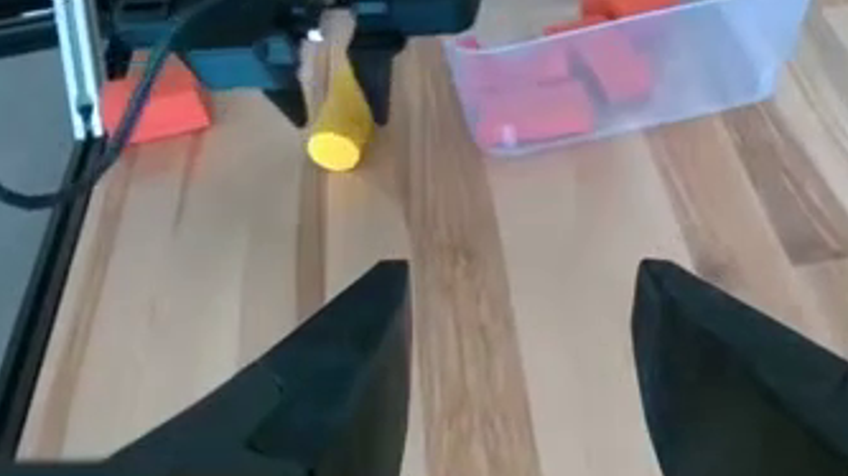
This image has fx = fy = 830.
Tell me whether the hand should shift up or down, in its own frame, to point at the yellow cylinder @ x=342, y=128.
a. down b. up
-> a
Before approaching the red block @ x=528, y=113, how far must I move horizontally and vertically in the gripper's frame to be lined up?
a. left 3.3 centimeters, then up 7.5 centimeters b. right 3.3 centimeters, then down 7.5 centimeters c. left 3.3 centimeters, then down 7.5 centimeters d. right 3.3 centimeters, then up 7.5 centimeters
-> b
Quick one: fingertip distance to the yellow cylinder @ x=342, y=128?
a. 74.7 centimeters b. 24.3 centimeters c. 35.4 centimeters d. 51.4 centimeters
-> c
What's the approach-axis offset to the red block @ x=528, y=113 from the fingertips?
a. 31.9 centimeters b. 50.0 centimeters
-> a
